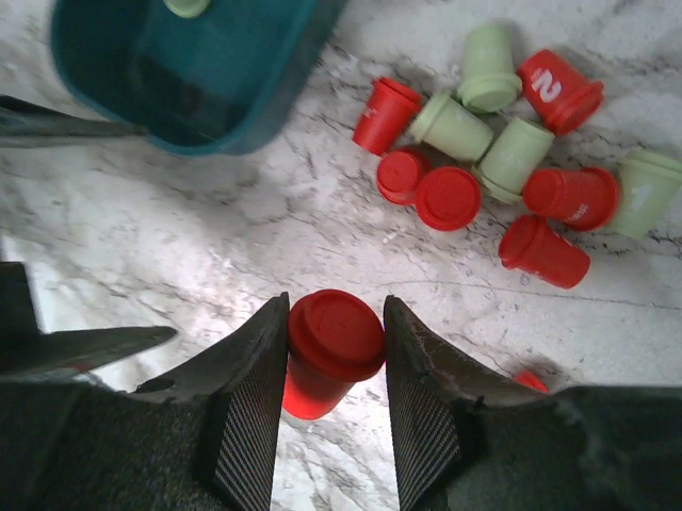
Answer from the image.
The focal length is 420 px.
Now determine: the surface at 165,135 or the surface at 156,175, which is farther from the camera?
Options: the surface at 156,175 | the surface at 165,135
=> the surface at 156,175
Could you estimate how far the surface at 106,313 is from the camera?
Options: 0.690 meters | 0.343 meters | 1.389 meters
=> 0.343 meters
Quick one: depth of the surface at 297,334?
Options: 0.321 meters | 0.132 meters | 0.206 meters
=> 0.132 meters
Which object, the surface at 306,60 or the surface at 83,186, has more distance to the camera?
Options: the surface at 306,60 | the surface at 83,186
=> the surface at 83,186
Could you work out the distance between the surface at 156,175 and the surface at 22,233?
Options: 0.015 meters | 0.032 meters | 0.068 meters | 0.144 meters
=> 0.144 meters
